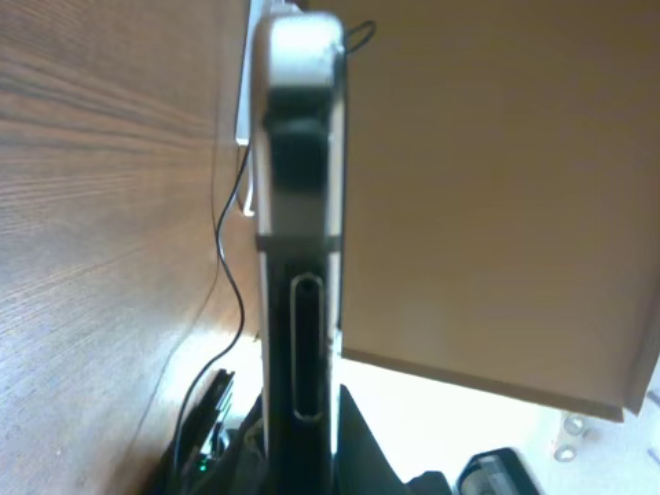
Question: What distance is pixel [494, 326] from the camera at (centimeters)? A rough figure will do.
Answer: Approx. 94 centimeters.

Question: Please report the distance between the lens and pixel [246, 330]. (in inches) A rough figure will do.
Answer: Approx. 29 inches.

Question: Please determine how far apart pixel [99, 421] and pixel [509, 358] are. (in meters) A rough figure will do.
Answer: Approx. 0.87 meters.

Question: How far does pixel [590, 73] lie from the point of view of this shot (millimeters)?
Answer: Approx. 821 millimeters.

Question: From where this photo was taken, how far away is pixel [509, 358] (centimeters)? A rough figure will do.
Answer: Approx. 96 centimeters.

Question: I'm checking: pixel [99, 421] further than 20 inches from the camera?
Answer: No.

